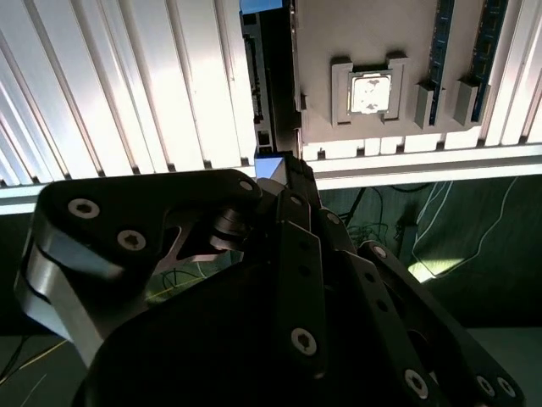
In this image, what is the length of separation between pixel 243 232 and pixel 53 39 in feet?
0.983

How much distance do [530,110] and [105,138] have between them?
0.421 metres

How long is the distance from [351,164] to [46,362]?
2176mm

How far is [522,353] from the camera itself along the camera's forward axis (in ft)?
5.568

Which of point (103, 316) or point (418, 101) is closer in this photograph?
point (103, 316)

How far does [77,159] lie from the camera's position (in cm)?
35.8

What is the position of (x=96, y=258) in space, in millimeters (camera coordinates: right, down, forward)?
(-35, 11, 67)

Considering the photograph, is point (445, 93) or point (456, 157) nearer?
point (445, 93)

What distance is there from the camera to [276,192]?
13.4cm

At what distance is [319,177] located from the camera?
364mm

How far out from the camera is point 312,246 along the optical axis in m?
0.097

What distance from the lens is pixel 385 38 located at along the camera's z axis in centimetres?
27.9

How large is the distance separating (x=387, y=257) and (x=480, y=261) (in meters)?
1.744

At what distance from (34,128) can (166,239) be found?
13.19 inches

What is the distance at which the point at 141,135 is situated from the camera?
341 mm

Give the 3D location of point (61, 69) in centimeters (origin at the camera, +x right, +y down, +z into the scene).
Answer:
(-19.4, -12.3, 30.8)

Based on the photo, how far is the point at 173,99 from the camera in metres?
0.321

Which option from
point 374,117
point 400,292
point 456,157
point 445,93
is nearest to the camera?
point 400,292

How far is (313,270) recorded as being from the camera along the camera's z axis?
0.088m

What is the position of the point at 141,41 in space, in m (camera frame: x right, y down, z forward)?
(-0.113, -0.141, 0.293)

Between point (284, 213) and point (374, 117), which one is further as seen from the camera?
point (374, 117)

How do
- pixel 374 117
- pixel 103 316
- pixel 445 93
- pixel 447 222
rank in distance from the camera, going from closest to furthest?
pixel 103 316 < pixel 445 93 < pixel 374 117 < pixel 447 222

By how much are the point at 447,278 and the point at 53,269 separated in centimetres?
183.5
